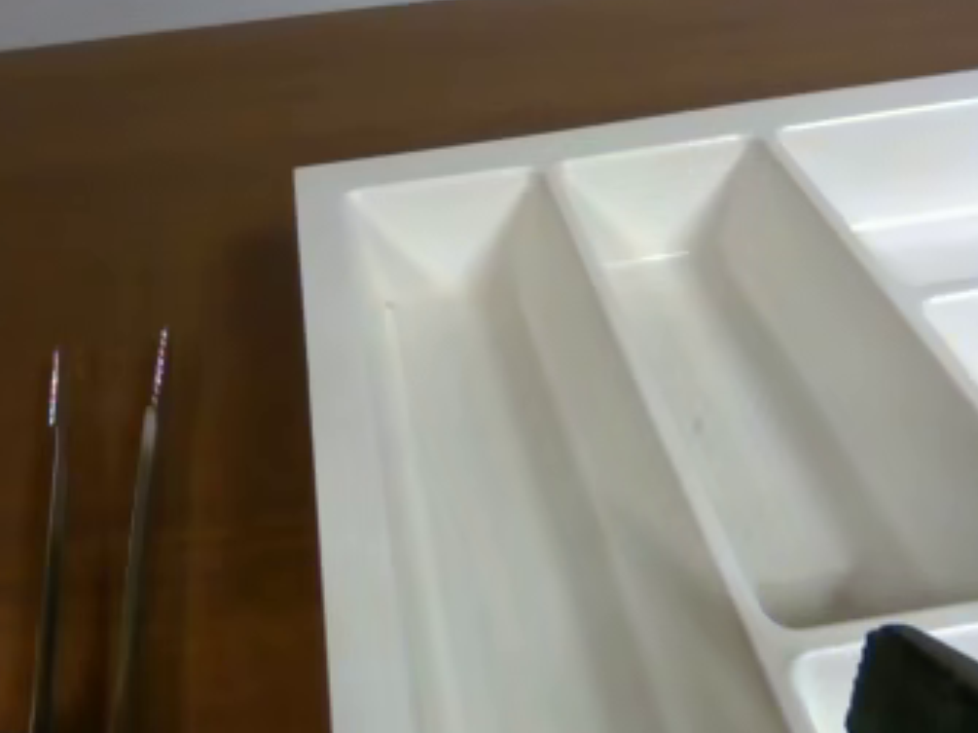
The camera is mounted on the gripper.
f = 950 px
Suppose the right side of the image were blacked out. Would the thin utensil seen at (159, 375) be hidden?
No.
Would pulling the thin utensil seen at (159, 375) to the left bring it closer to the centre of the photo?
No.
